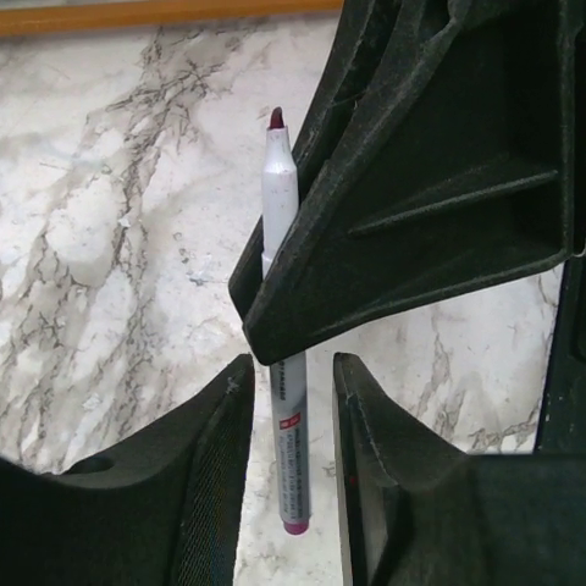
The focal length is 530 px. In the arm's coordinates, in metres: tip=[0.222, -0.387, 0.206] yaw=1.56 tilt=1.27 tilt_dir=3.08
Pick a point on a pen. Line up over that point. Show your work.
Pen: at (281, 198)
Going straight down, the gripper lands at: (294, 365)
Offset right in the image ≈ -0.007 m
Offset up in the image ≈ 0.028 m
Image right, in the arm's axes = (cos(yaw), sin(yaw)) = (cos(1.56), sin(1.56)) = (0.011, 1.000)
Image up, in the arm's axes = (-sin(yaw), cos(yaw)) = (-1.000, 0.011)
Move = offset right · image right + offset up · image up = -0.007 · (0.011, 1.000) + 0.028 · (-1.000, 0.011) = (-0.028, -0.007) m
New position = tip + move = (0.222, -0.387) + (-0.028, -0.007) = (0.194, -0.394) m
Distance to move = √((-0.028)² + (-0.007)²) = 0.029 m
Lined up already (within 0.02 m)? 0.029 ≥ 0.02, so no
